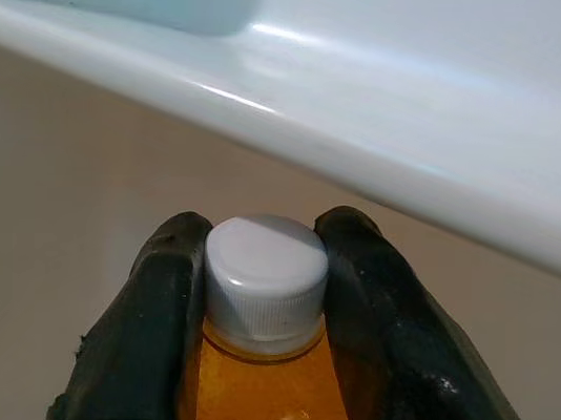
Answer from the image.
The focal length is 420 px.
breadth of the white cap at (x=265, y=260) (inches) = 0.9
